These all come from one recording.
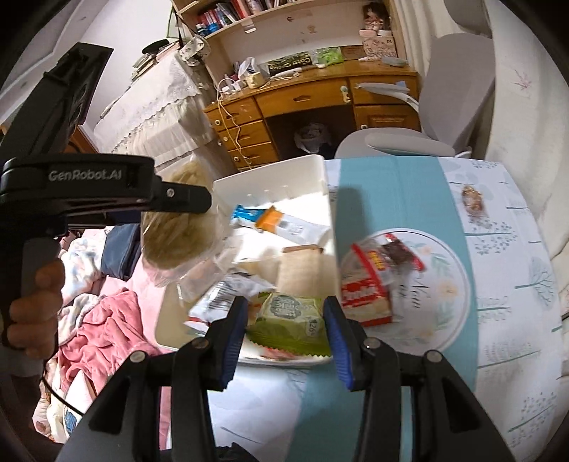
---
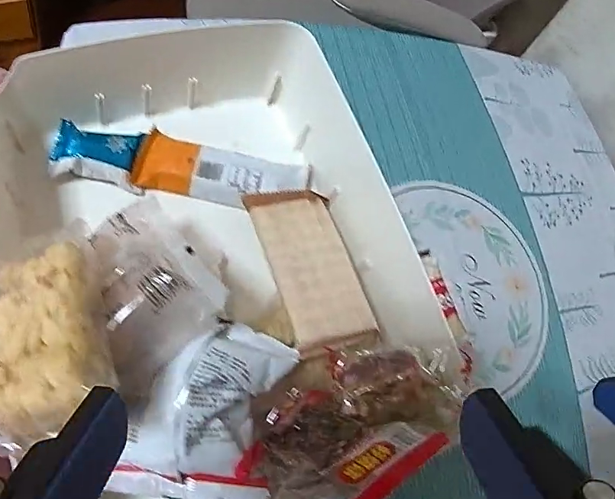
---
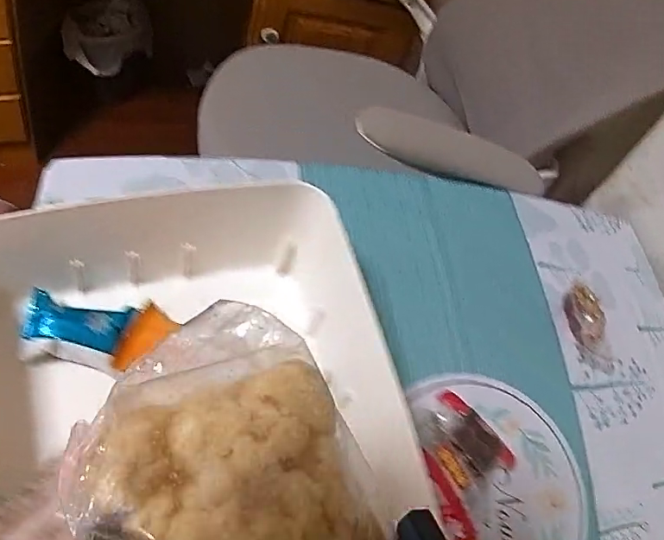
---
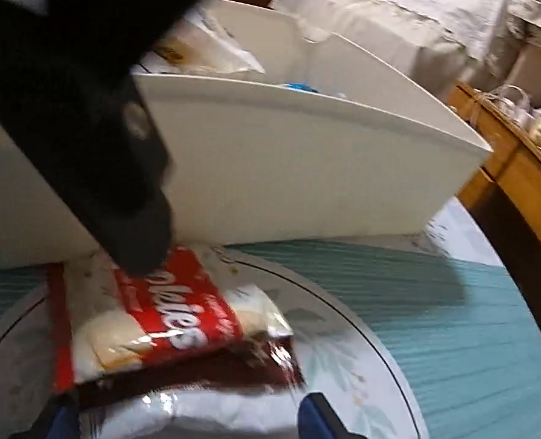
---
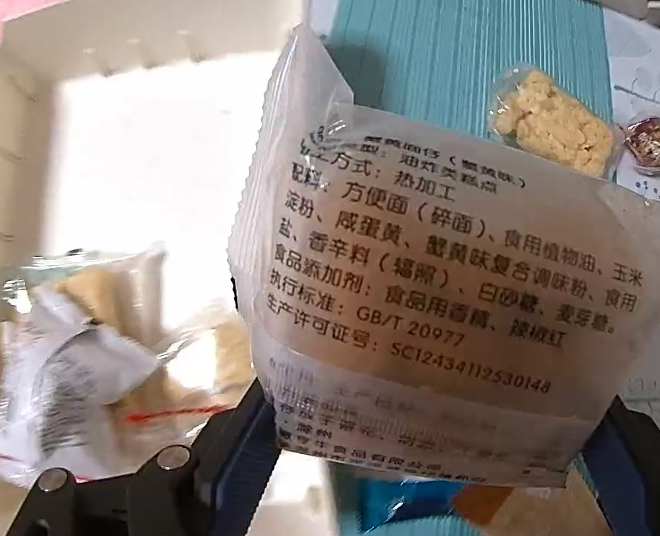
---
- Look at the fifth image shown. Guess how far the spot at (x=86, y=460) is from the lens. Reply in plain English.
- 195 mm, roughly.
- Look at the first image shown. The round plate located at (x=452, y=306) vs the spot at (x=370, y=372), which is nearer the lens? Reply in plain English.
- The spot at (x=370, y=372).
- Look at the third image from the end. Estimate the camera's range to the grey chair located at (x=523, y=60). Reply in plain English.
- That's 706 mm.
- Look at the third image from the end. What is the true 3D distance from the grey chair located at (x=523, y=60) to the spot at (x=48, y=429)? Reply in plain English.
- The distance is about 744 mm.
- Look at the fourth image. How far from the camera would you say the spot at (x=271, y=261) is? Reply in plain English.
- Looks like 194 mm.
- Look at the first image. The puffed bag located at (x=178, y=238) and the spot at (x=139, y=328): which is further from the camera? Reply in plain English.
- The spot at (x=139, y=328) lies farther out.
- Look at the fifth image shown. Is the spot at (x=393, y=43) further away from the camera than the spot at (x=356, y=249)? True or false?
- True.
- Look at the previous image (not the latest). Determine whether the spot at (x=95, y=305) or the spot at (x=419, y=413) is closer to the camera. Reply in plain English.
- The spot at (x=95, y=305), it seems.
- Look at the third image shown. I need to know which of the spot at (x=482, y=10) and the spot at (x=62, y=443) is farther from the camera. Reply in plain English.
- Probably the spot at (x=482, y=10).
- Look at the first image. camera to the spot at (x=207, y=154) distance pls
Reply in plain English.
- 1260 mm or so.
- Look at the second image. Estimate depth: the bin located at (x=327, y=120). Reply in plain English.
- Looks like 334 mm.
